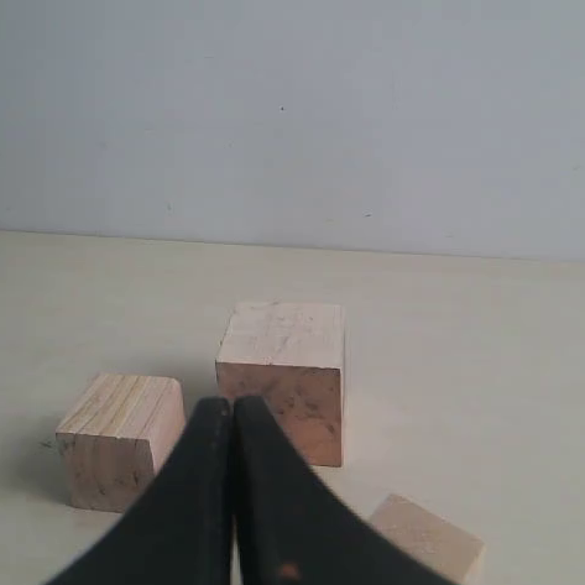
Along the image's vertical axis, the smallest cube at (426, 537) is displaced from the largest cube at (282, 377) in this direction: down.
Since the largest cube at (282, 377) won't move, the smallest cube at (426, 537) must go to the left in the image to meet it.
